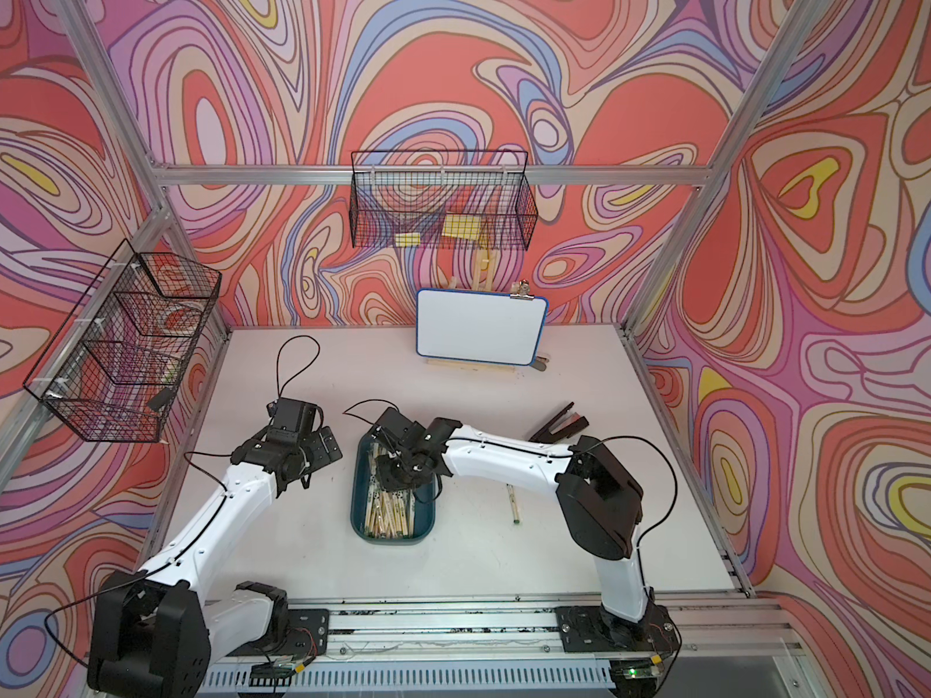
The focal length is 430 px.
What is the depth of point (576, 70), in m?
0.792
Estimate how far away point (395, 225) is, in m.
1.022
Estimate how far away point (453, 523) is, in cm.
88.4
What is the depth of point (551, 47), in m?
0.770
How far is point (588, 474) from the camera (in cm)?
55.8
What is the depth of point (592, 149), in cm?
89.8
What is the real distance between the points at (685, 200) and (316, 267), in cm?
89.1
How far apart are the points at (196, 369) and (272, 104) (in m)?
0.671
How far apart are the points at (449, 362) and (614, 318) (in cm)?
54.3
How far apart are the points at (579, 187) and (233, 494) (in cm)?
93.1
